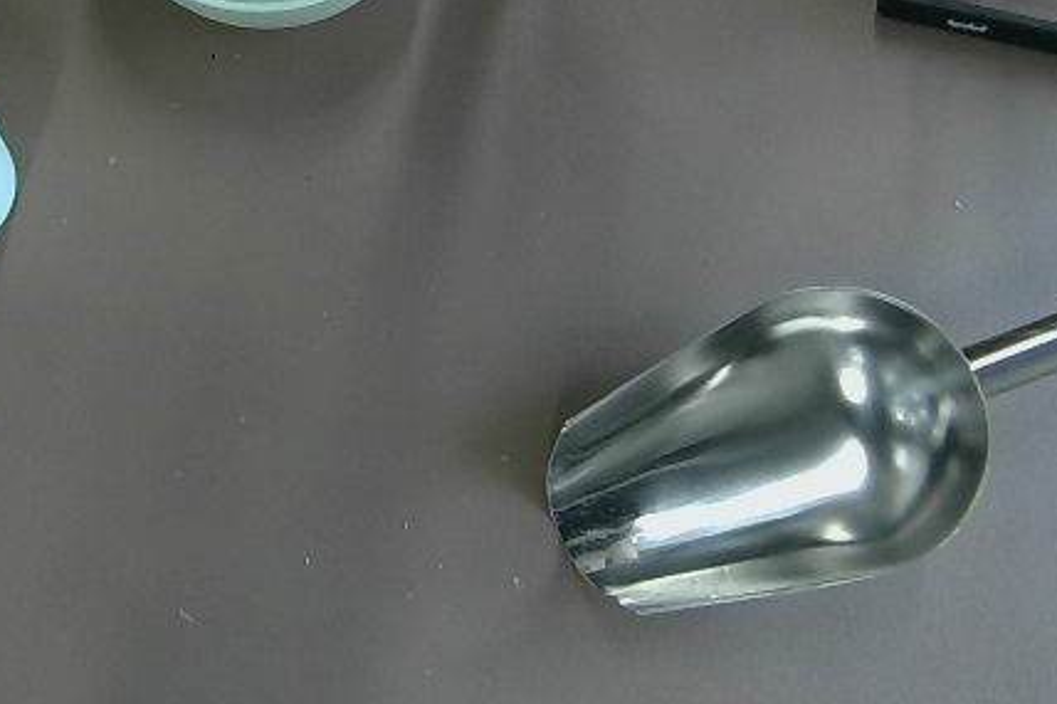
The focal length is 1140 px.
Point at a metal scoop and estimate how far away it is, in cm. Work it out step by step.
Position in the image: (806, 448)
Edge pixels: (855, 289), (899, 562)
Size in pixels = sqrt((899 - 855)^2 + (562 - 289)^2) = 277 px
Physical size ≈ 9.2 cm
Depth = focal length * physical size / size in pixels = 1140 * 9.2 / 277 = 37.9 cm
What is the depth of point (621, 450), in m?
0.401
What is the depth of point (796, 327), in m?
0.397
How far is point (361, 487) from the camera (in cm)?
42.0
